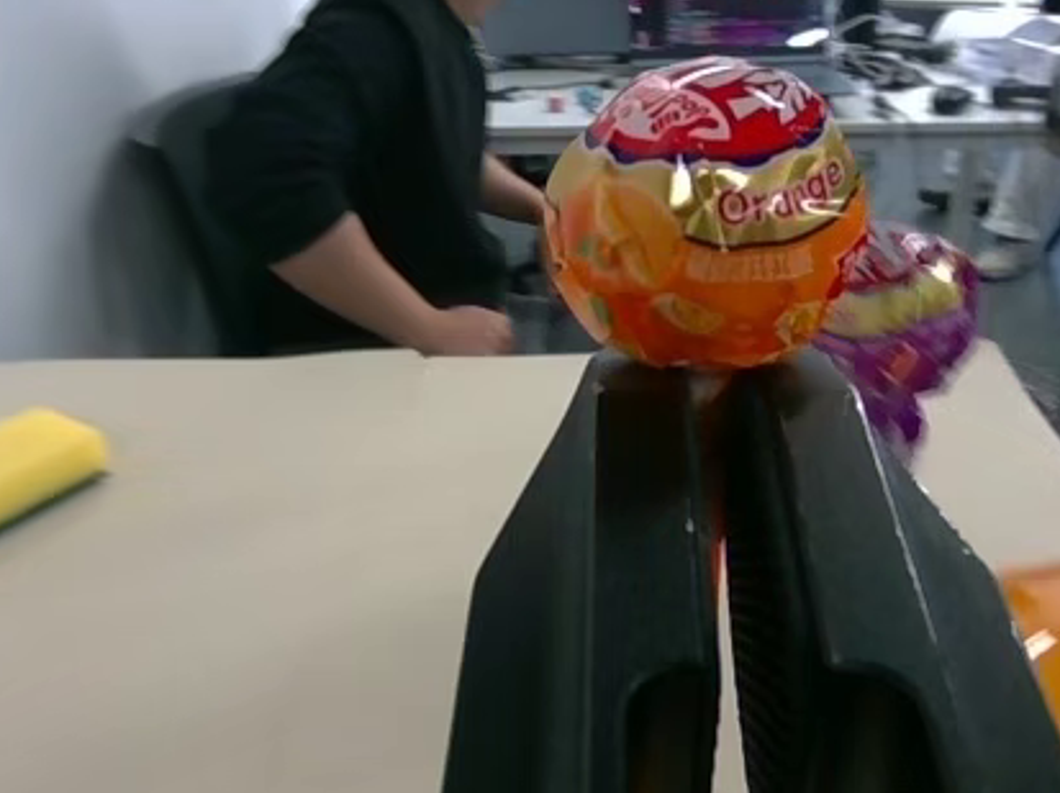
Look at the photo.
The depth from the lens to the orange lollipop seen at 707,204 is 7.9 cm.
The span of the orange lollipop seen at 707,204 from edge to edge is 2.6 cm.
